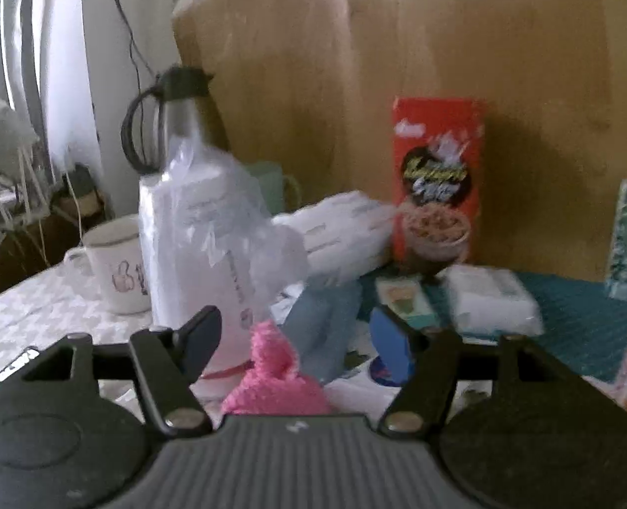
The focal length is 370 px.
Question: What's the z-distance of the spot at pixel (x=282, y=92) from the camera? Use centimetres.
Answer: 49.8 centimetres

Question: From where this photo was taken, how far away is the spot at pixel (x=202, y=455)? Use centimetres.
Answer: 4.9 centimetres

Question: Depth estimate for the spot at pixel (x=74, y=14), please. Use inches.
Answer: 19.8 inches

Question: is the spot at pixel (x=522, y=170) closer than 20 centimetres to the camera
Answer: No

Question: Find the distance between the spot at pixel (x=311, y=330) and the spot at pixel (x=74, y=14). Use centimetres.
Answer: 74.7 centimetres

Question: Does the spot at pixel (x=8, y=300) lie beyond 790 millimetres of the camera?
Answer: No

